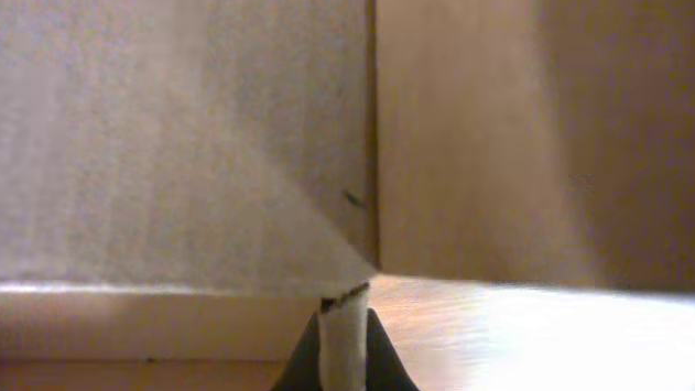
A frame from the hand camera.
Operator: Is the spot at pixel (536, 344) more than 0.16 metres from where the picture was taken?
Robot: yes
